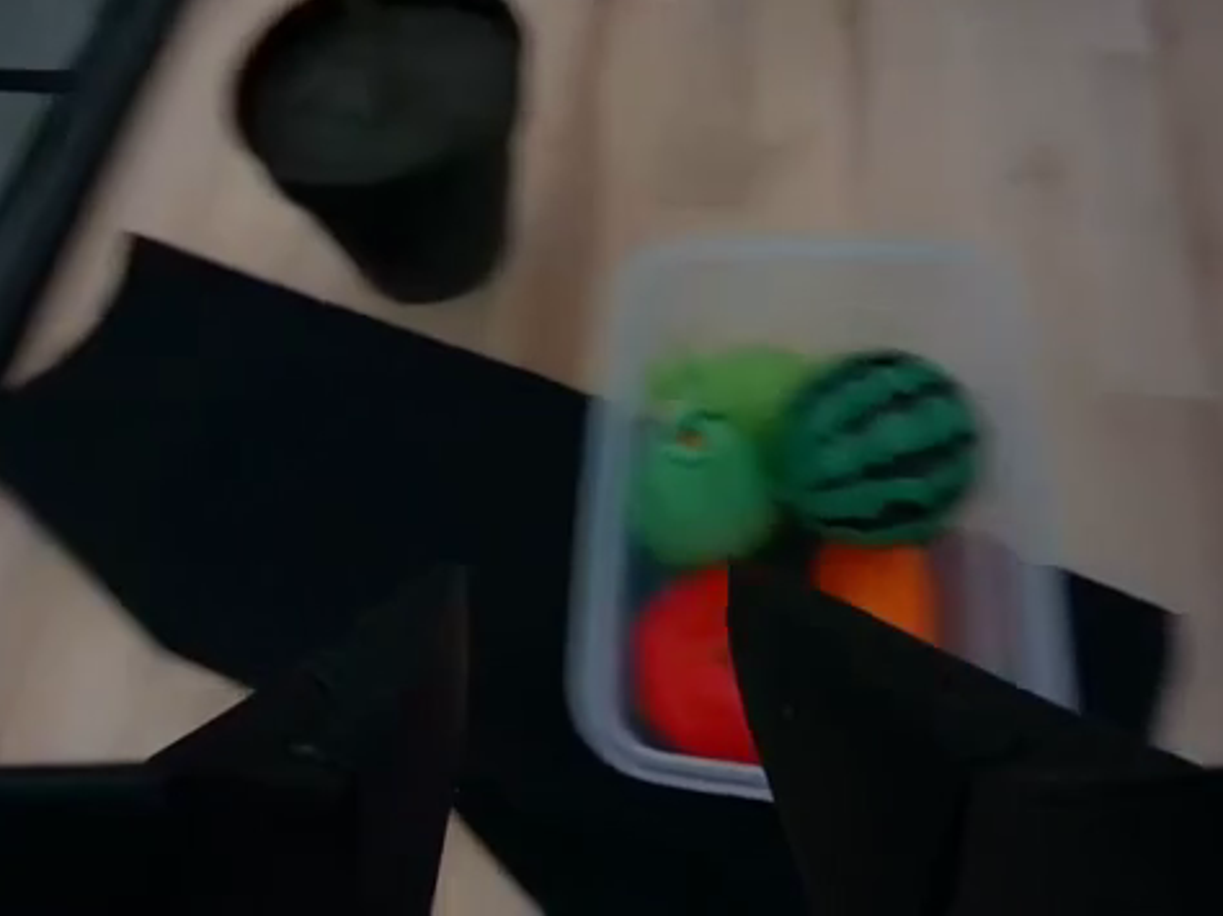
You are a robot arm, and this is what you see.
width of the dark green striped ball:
5 cm
